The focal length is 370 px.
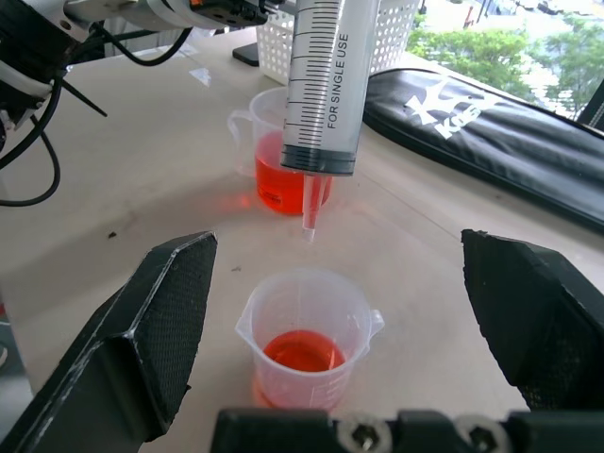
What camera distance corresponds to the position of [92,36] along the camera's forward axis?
0.290 metres

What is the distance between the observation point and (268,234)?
359mm

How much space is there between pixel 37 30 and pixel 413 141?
38.8 cm

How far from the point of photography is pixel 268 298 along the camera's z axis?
25.2cm

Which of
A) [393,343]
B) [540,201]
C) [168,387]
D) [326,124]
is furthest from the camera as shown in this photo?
[540,201]

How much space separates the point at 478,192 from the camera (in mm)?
412

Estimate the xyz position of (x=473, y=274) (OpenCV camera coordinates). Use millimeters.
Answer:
(44, 12, 94)

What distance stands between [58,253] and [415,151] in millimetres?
408

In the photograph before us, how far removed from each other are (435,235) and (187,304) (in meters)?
0.325

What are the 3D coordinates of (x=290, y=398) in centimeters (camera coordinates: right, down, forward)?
(-0.6, 10.9, 23.6)

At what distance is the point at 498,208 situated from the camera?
39.3cm

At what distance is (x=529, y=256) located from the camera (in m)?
0.074

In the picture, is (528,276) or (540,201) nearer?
(528,276)

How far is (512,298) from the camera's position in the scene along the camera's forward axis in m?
0.077

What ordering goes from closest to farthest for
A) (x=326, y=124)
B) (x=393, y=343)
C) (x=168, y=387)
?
1. (x=168, y=387)
2. (x=326, y=124)
3. (x=393, y=343)

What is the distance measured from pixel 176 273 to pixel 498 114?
0.517 metres

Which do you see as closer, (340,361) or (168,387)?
(168,387)

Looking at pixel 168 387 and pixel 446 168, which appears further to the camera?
pixel 446 168

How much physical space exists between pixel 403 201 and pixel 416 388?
0.207 m

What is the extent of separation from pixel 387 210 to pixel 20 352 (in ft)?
1.109

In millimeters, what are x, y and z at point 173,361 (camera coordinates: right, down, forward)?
(-25, 26, 71)

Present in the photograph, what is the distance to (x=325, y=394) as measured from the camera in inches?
9.28

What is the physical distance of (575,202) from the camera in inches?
15.03
